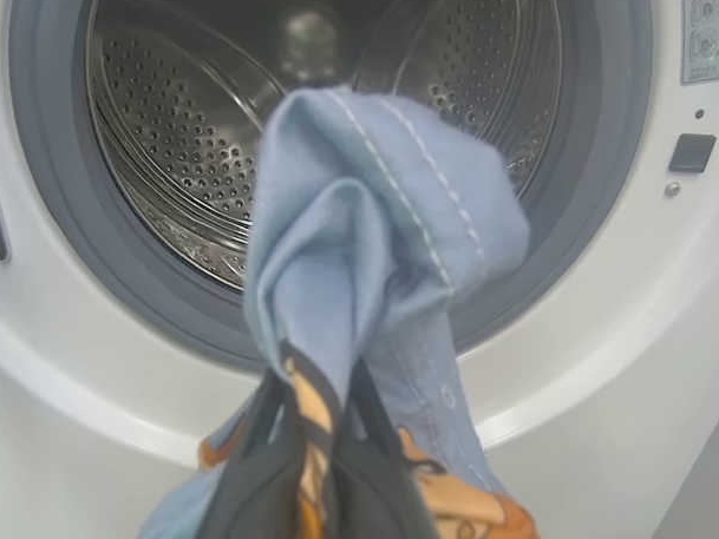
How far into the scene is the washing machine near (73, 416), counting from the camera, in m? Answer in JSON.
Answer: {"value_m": 0.349}
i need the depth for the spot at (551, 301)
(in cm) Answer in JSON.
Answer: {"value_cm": 37.5}
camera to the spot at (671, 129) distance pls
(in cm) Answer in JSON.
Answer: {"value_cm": 32.3}
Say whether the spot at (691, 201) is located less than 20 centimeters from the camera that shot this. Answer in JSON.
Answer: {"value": false}
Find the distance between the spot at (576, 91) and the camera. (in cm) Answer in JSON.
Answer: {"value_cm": 32.3}
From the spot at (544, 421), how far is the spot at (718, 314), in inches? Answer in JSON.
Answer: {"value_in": 5.0}
